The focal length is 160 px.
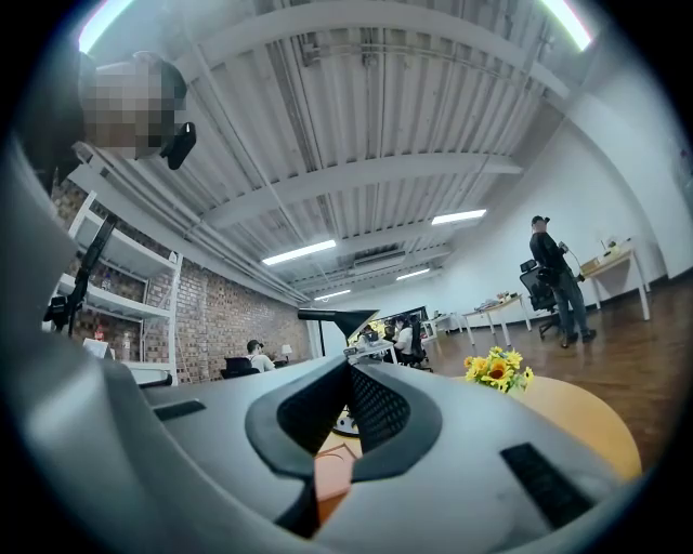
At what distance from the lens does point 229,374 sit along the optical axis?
1355mm

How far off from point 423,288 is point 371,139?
14.539 feet

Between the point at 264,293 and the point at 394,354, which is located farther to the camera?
the point at 264,293

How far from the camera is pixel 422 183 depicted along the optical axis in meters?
2.261

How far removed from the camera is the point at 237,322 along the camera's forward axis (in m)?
2.438

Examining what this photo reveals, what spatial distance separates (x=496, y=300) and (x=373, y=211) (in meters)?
2.866

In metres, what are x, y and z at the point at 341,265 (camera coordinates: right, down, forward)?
(-0.187, -0.264, 4.346)

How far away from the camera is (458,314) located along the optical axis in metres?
4.491

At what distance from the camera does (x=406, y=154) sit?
1764mm

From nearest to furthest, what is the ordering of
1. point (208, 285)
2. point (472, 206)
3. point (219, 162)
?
point (219, 162), point (208, 285), point (472, 206)

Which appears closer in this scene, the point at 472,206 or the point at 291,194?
the point at 291,194

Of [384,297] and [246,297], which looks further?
[384,297]

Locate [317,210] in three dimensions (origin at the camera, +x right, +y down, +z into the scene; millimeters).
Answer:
(-484, -1025, 2446)

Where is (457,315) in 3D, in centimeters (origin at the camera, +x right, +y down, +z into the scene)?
(343.4, 126.2, 453.6)

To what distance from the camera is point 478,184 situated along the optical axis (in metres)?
2.316

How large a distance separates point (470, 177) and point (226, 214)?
3.833m

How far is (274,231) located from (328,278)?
227.5 centimetres

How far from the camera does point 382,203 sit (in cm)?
257.6

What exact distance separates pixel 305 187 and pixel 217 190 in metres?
1.208

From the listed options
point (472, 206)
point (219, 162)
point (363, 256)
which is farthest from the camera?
point (363, 256)

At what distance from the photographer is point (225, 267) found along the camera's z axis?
246.7cm

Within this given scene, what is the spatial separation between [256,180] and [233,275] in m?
1.770

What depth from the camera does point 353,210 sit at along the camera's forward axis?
8.550 ft
